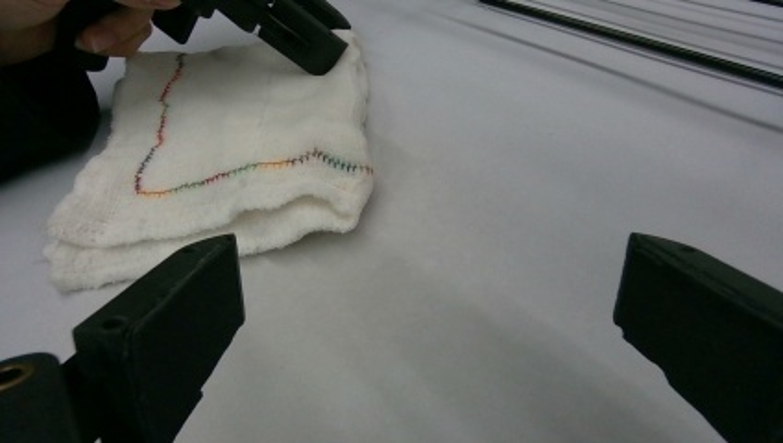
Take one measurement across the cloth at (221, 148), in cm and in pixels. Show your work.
Actual size ≈ 14.8 cm
Edge pixels: (75, 181), (365, 117)
Apparent size = √((365 − 75)² + (181 − 117)²) = 297 px
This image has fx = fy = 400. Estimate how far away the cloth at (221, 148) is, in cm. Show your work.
Depth = focal length × actual size ÷ apparent size = 400 × 14.8 ÷ 297 = 19.9 cm
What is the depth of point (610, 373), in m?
0.121
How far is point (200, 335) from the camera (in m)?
0.072
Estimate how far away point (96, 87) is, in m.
0.272
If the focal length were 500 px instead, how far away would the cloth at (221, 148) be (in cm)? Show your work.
Depth = focal length × actual size ÷ apparent size = 500 × 14.8 ÷ 297 = 24.9 cm
